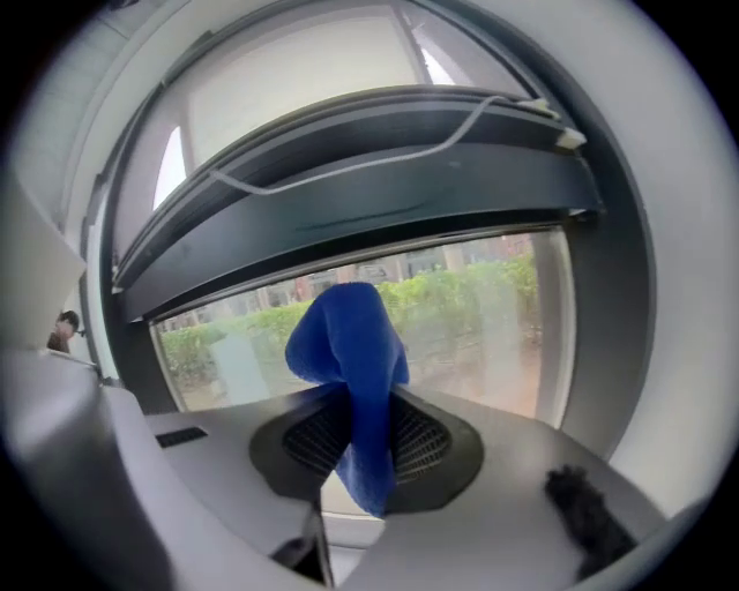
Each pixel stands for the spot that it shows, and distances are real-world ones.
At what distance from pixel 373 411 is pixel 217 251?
182 mm

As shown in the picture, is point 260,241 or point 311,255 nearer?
point 260,241

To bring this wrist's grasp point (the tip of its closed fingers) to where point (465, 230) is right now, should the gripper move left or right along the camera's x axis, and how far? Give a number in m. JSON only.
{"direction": "right", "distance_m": 0.104}

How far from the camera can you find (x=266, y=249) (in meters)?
0.123

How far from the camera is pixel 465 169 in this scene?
0.105 meters

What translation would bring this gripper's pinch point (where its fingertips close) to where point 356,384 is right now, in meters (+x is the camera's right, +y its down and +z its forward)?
(-0.002, -0.005, -0.019)

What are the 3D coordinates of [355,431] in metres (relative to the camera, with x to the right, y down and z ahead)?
(-0.010, 0.078, 0.085)

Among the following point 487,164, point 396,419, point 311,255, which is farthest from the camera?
point 311,255

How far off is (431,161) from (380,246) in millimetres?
88

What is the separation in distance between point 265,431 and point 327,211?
0.129m

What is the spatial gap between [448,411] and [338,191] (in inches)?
5.74

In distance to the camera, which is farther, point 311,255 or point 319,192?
point 311,255

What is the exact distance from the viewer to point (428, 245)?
0.598 feet

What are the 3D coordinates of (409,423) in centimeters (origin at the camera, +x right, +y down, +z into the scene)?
(1.8, 6.2, 7.3)

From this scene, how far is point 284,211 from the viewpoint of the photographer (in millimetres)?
118

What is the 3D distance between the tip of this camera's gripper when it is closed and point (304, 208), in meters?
0.126

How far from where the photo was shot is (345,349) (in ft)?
0.313

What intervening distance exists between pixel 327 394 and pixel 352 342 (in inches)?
1.22

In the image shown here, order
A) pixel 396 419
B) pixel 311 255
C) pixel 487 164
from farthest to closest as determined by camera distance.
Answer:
pixel 311 255 > pixel 487 164 > pixel 396 419

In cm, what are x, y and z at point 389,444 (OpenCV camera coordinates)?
(1.1, 8.9, 8.5)

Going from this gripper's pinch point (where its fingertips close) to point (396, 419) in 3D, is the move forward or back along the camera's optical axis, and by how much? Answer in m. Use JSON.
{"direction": "back", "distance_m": 0.024}

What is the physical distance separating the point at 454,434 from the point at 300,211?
0.509 ft

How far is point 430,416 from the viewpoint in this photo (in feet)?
0.205

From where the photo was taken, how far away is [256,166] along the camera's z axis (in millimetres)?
104

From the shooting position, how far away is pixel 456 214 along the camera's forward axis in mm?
111

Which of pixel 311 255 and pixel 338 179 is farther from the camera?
pixel 311 255

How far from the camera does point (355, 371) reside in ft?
0.298
